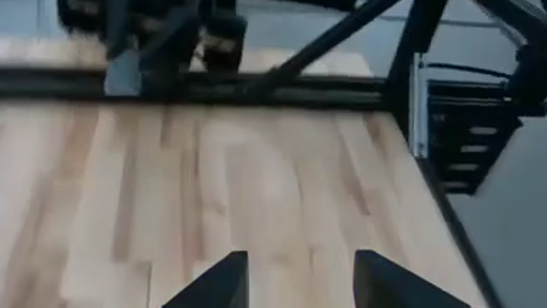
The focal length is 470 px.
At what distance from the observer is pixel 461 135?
2.673ft

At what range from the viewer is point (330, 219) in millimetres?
572

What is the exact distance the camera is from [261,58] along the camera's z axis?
2.667 ft

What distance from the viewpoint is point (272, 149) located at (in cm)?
65.9

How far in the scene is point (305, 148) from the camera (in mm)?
669

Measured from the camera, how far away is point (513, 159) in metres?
2.257

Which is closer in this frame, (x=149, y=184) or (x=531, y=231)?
(x=149, y=184)

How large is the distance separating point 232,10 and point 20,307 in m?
0.356

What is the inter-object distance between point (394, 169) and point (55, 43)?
0.581m

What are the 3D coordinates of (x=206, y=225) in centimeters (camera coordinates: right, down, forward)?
(-7.8, 8.4, 53.8)

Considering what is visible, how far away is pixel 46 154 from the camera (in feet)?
1.936

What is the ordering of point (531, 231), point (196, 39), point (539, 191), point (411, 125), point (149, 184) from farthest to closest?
point (539, 191), point (531, 231), point (411, 125), point (149, 184), point (196, 39)

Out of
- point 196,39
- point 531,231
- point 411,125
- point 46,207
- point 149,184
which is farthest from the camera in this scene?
point 531,231

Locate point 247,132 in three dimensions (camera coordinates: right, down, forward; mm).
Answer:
(-39, -30, 680)

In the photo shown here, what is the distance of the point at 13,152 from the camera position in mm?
584

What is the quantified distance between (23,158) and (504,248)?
1771mm

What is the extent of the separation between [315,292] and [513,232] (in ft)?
5.525

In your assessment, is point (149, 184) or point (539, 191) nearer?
point (149, 184)

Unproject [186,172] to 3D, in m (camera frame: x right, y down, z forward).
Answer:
(-0.113, 0.025, 0.600)

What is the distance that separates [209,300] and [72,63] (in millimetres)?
743

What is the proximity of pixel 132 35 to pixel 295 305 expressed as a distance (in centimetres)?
32.3

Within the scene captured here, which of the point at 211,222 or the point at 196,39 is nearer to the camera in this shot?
the point at 196,39

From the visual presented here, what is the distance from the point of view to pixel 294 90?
0.752 meters
